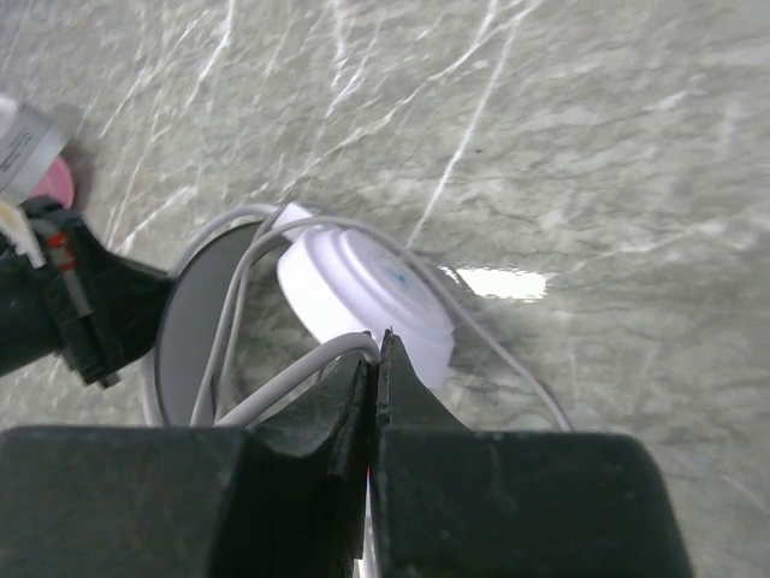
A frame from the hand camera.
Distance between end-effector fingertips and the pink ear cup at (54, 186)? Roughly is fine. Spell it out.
four hundred forty-three millimetres

